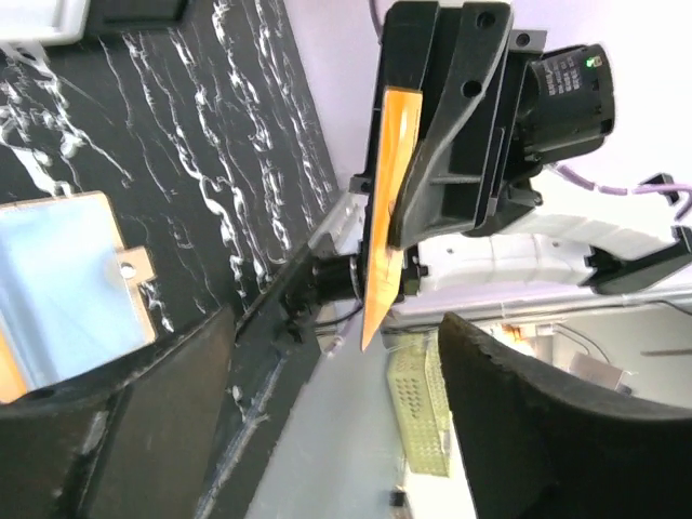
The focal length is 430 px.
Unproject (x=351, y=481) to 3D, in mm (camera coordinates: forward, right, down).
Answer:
(602, 19, 313)

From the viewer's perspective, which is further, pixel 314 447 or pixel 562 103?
pixel 314 447

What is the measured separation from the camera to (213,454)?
0.34 meters

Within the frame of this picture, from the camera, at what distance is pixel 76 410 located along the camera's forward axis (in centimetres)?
6.2

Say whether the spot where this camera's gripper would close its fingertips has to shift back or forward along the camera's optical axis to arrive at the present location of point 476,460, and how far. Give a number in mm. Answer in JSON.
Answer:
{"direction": "back", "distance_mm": 45}

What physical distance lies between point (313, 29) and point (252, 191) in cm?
38.2

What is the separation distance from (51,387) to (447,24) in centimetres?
20.3

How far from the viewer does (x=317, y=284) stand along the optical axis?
54.8 cm

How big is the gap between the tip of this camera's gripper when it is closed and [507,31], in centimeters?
14.3

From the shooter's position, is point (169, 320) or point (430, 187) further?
point (169, 320)

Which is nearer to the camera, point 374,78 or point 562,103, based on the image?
point 562,103

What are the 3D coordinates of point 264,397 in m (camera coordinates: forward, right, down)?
(0.418, -0.073, 0.133)

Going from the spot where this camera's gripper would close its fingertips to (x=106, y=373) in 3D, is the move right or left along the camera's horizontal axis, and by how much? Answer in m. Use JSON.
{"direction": "left", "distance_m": 0.046}

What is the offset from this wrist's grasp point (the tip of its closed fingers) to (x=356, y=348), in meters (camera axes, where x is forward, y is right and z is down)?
(0.563, 0.032, 0.126)

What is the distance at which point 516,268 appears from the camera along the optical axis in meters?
0.48

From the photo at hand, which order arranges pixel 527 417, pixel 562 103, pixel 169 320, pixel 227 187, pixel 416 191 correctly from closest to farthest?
1. pixel 527 417
2. pixel 416 191
3. pixel 562 103
4. pixel 169 320
5. pixel 227 187

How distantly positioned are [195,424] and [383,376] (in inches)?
30.13

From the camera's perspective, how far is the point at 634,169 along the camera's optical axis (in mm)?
675

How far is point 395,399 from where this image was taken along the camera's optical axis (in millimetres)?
878

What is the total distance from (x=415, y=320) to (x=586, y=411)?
84.5cm

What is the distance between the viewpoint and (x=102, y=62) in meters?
0.29

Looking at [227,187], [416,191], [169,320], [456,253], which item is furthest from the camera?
[456,253]

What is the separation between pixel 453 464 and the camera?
93.9 cm

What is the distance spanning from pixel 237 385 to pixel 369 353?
42.5 cm

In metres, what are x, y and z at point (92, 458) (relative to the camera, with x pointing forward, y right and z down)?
(0.065, -0.038, 0.031)

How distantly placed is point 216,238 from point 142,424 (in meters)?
0.32

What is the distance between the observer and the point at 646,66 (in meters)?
0.62
